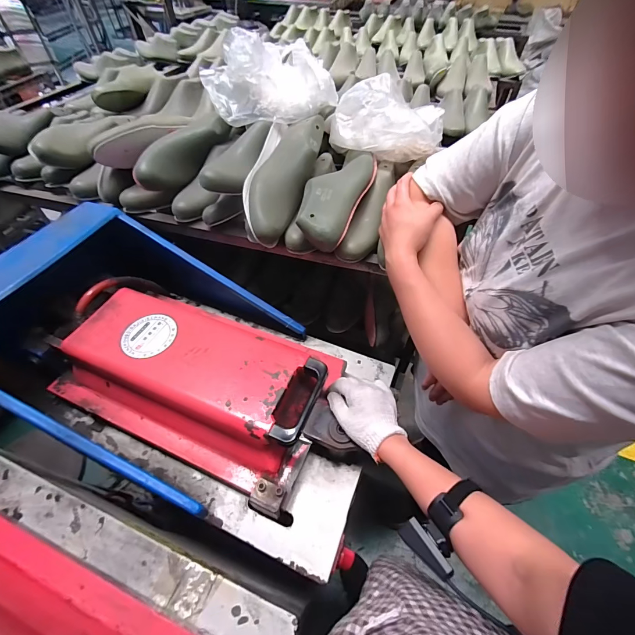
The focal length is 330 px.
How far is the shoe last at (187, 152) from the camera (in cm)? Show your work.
Edges: (145, 189), (218, 115)
Physical size ≈ 22.2 cm
Apparent size = √((218 - 145)² + (189 - 115)²) = 104 px
Depth = focal length · physical size / apparent size = 330 · 22.2 / 104 = 70.4 cm
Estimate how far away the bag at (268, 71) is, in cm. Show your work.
Edges: (200, 78), (333, 79)
Physical size ≈ 26.8 cm
Apparent size = √((333 - 200)² + (79 - 78)²) = 133 px
Depth = focal length · physical size / apparent size = 330 · 26.8 / 133 = 66.5 cm
